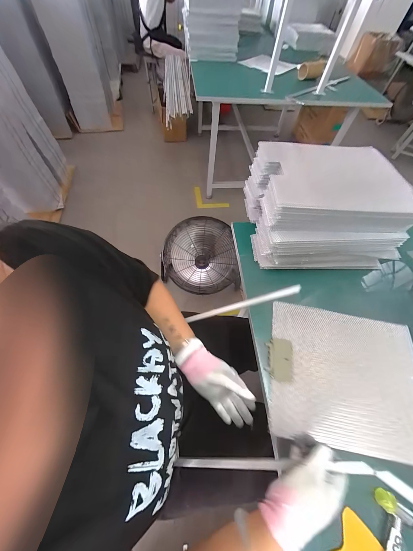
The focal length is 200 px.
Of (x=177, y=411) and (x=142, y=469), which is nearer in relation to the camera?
(x=142, y=469)

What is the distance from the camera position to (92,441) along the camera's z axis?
0.692 ft

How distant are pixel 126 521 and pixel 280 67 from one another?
1.95 m

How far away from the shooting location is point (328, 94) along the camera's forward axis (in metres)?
1.22

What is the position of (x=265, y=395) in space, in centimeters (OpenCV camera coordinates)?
(12.1, 24.9, 42.3)

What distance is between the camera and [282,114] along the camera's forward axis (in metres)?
2.05

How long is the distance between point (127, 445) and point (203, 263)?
919 mm

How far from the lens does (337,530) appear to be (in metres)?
0.33

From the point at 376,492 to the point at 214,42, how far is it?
2.19 m

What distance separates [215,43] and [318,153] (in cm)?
144.3

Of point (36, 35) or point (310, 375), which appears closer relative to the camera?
point (310, 375)

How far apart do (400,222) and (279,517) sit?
1.932 ft

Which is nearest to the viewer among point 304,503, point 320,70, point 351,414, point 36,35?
point 304,503

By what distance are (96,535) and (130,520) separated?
3.5 cm

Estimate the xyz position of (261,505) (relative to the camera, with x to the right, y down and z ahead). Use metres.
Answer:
(0.079, 0.327, 0.291)

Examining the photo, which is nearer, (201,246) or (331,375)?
(331,375)

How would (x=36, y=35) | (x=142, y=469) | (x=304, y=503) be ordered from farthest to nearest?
(x=36, y=35) → (x=304, y=503) → (x=142, y=469)

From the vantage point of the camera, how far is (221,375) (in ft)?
1.23

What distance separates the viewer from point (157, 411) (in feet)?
0.90

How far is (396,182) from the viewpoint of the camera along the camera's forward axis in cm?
51.4

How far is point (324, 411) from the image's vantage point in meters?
0.41

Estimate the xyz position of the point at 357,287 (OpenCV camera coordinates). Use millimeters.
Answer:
(477, 38, 644)

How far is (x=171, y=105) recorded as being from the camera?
130.4 centimetres
